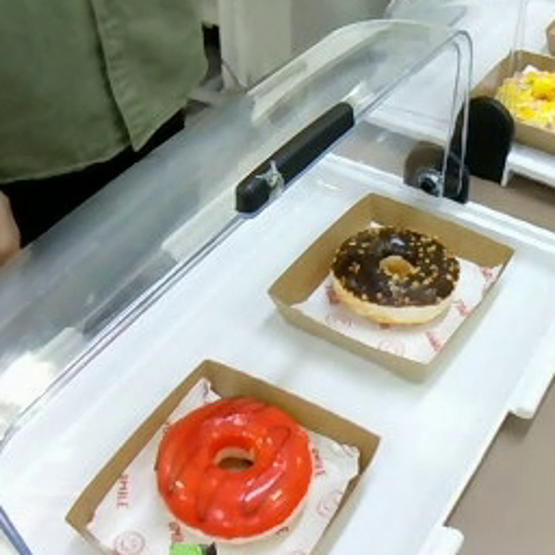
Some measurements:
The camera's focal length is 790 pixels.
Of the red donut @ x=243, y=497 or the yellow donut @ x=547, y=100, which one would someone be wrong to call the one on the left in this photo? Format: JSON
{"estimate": "the yellow donut"}

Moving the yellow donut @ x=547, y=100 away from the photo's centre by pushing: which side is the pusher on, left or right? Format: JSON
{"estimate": "left"}

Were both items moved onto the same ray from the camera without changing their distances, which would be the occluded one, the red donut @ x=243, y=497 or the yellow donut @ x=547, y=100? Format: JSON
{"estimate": "the yellow donut"}

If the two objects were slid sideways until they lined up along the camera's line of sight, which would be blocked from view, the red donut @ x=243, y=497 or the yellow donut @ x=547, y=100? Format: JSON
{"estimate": "the yellow donut"}

